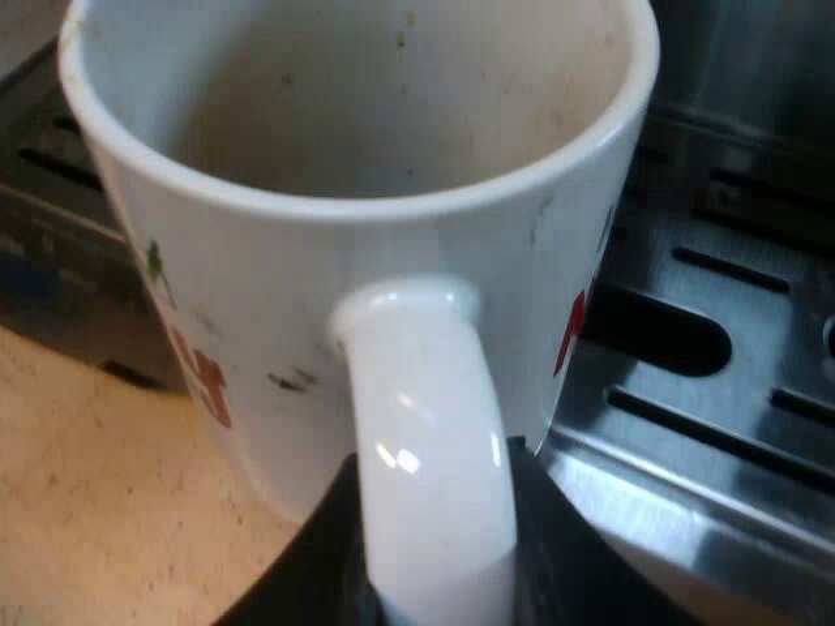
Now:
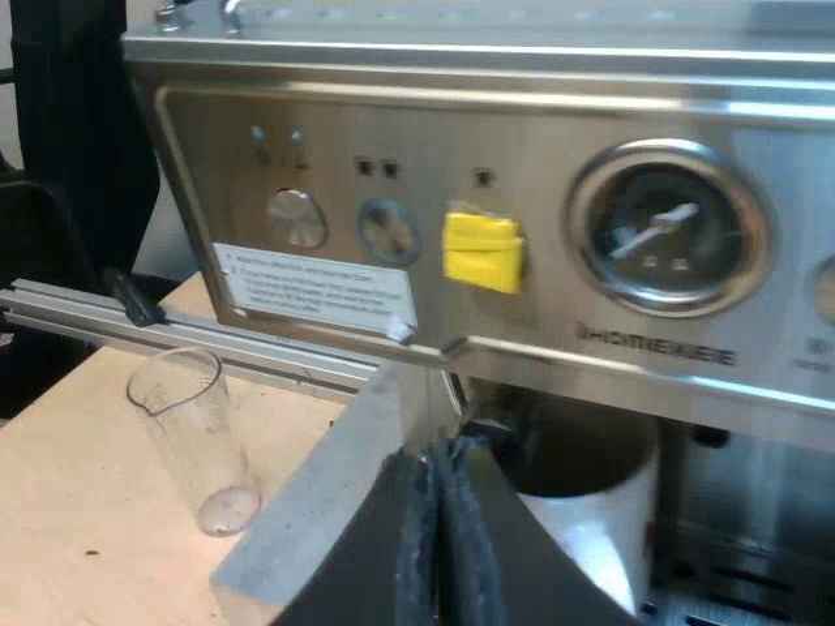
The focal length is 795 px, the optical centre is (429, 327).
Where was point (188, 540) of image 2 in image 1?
out of view
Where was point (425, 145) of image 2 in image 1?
out of view
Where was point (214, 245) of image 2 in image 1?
out of view
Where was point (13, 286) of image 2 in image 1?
out of view
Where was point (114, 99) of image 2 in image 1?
out of view
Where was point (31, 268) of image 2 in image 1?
out of view
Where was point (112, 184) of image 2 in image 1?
out of view
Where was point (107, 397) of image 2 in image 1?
out of view
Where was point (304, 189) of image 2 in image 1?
out of view
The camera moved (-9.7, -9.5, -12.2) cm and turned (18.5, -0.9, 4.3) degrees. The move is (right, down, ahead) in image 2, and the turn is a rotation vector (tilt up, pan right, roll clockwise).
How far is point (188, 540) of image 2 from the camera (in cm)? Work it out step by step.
Same point in image 1: out of view, so can't triangulate
Estimated depth ≈ 50.9 cm
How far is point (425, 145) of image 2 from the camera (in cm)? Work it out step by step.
Same point in image 1: out of view, so can't triangulate
Estimated depth ≈ 20.0 cm
